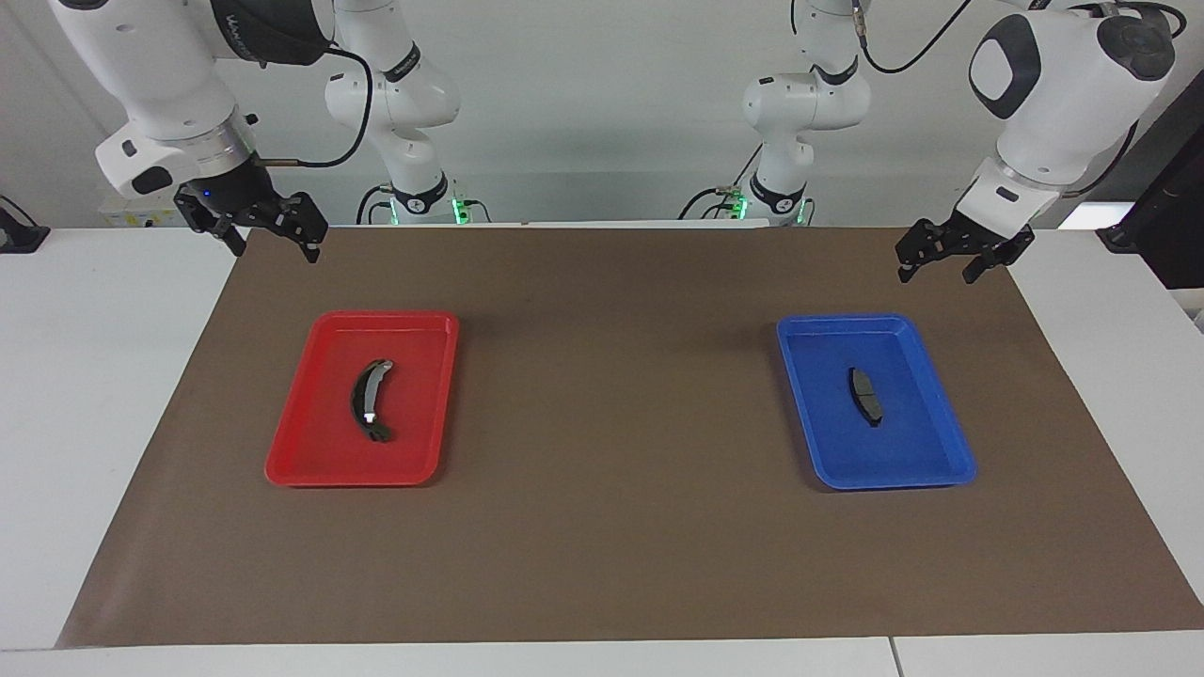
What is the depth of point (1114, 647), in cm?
79.3
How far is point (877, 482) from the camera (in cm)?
90.8
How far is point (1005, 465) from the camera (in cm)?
94.6
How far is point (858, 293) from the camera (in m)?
1.14
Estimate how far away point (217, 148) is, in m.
0.54
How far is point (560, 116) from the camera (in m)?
1.73
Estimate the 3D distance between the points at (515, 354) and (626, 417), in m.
0.24
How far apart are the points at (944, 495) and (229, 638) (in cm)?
106.1
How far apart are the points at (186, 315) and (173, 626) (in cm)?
56.5
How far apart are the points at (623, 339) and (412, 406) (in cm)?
39.0
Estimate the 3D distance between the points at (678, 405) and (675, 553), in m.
0.25
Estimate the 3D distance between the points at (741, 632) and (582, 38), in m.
1.44
